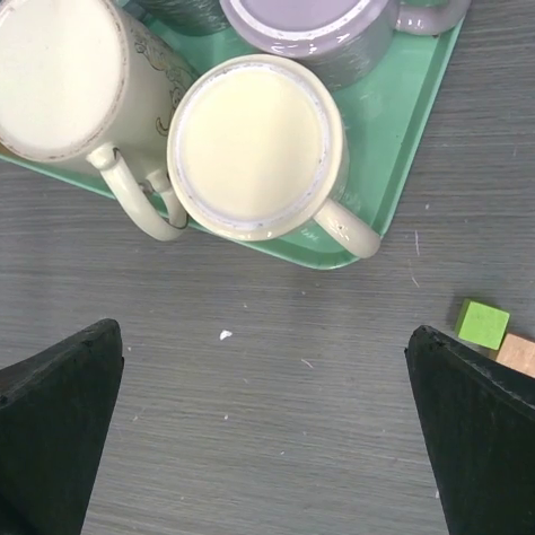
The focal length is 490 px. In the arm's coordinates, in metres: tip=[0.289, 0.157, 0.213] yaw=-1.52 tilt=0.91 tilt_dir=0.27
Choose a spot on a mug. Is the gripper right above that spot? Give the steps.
Mug: pixel (256, 157)
Spot straight below the gripper: (345, 304)
Offset right in the picture: about -0.036 m
Offset up in the picture: about 0.084 m
Picture right, in the arm's axes = (cos(yaw), sin(yaw)) = (cos(-1.52), sin(-1.52)) = (0.051, -0.999)
Picture up, in the arm's axes = (-sin(yaw), cos(yaw)) = (0.999, 0.051)
Move = offset right * picture right + offset up * picture up = -0.036 * (0.051, -0.999) + 0.084 * (0.999, 0.051) = (0.082, 0.040) m
Goal = tip + move = (0.289, 0.157) + (0.082, 0.040) = (0.371, 0.197) m
Length of the move = sqrt(0.082^2 + 0.040^2) = 0.091 m
Lined up (within 0.02 m)? 0.091 >= 0.02, so no
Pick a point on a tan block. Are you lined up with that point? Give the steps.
Tan block: pixel (519, 354)
Spot straight below the gripper: (345, 304)
Offset right in the picture: about 0.108 m
Offset up in the picture: about -0.028 m
Picture right, in the arm's axes = (cos(yaw), sin(yaw)) = (cos(-1.52), sin(-1.52)) = (0.051, -0.999)
Picture up, in the arm's axes = (-sin(yaw), cos(yaw)) = (0.999, 0.051)
Move = offset right * picture right + offset up * picture up = 0.108 * (0.051, -0.999) + (-0.028) * (0.999, 0.051) = (-0.022, -0.109) m
Goal = tip + move = (0.289, 0.157) + (-0.022, -0.109) = (0.267, 0.048) m
Length of the move = sqrt((-0.022)^2 + (-0.109)^2) = 0.111 m
Lined up (within 0.02 m)? 0.111 >= 0.02, so no
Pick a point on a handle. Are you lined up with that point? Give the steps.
Handle: pixel (340, 222)
Spot straight below the gripper: (345, 304)
Offset right in the picture: about 0.007 m
Offset up in the picture: about 0.049 m
Picture right, in the arm's axes = (cos(yaw), sin(yaw)) = (cos(-1.52), sin(-1.52)) = (0.051, -0.999)
Picture up, in the arm's axes = (-sin(yaw), cos(yaw)) = (0.999, 0.051)
Move = offset right * picture right + offset up * picture up = 0.007 * (0.051, -0.999) + 0.049 * (0.999, 0.051) = (0.049, -0.004) m
Goal = tip + move = (0.289, 0.157) + (0.049, -0.004) = (0.338, 0.153) m
Length of the move = sqrt(0.049^2 + (-0.004)^2) = 0.049 m
Lined up (within 0.02 m)? 0.049 >= 0.02, so no
